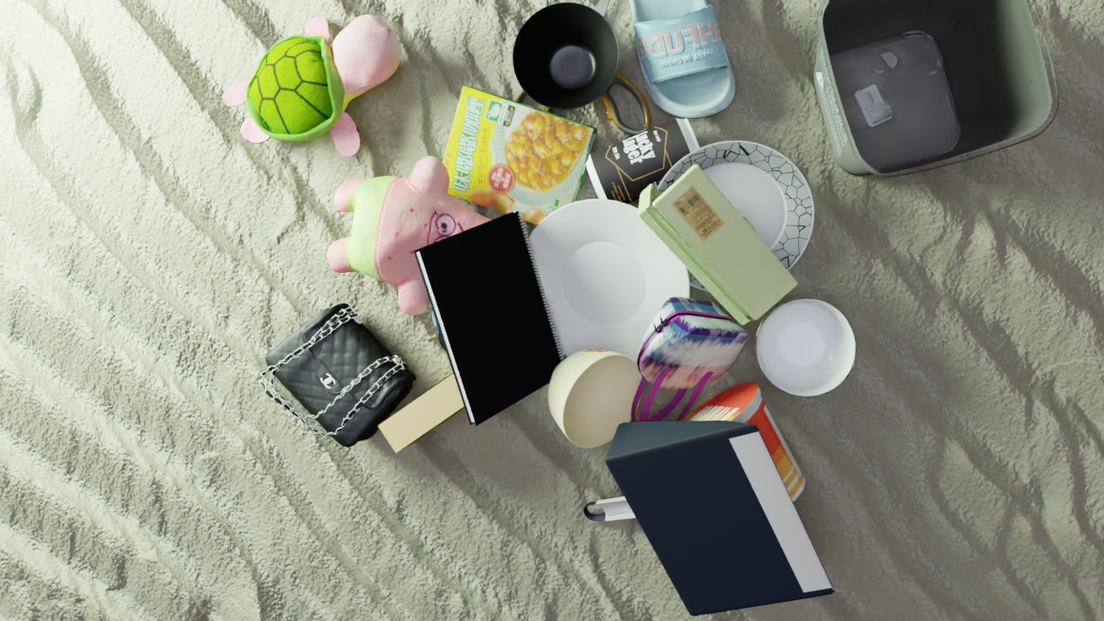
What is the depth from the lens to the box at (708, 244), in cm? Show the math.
Edge pixels: (652, 183), (766, 313)
Actual size across the line of sight ~ 19.6 cm
Size in the image = sqrt((766 - 652)**2 + (313 - 183)**2) = 173 px
Focal length ~ 870 px
Depth = focal length * actual size / size in the image = 870 * 19.6 / 173 = 98.6 cm
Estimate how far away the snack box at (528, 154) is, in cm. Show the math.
Edge pixels: (448, 138), (580, 180)
Actual size across the line of sight ~ 16.8 cm
Size in the image = sqrt((580 - 448)**2 + (180 - 138)**2) = 139 px
Depth = focal length * actual size / size in the image = 870 * 16.8 / 139 = 105.2 cm
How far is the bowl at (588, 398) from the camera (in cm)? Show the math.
Edge pixels: (593, 349), (593, 448)
Actual size across the line of sight ~ 11.6 cm
Size in the image = 448 - 349 = 99 px
Depth = focal length * actual size / size in the image = 870 * 11.6 / 99 = 101.9 cm
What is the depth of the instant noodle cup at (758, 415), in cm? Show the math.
Edge pixels: (695, 409), (803, 491)
Actual size across the line of sight ~ 15.5 cm
Size in the image = sqrt((803 - 695)**2 + (491 - 409)**2) = 136 px
Depth = focal length * actual size / size in the image = 870 * 15.5 / 136 = 99.2 cm
